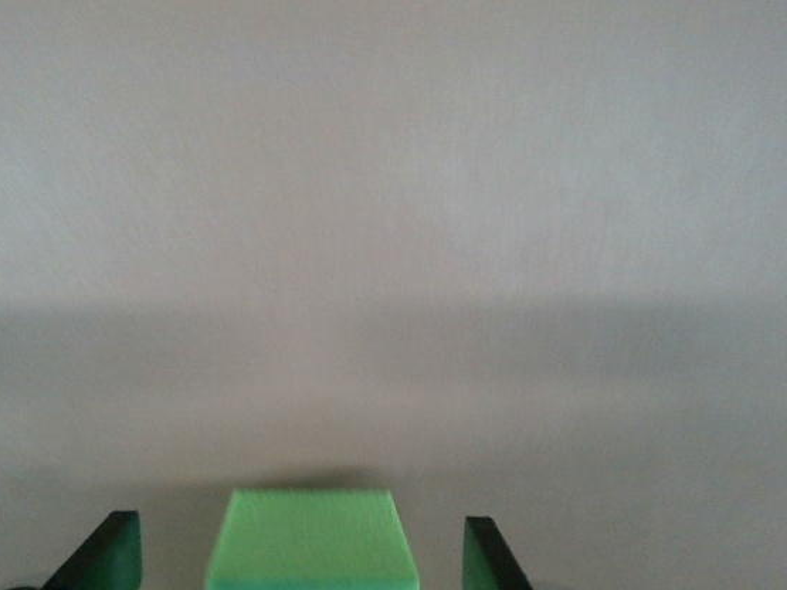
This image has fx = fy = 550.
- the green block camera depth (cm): 15
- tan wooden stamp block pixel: No tan wooden stamp block in this image
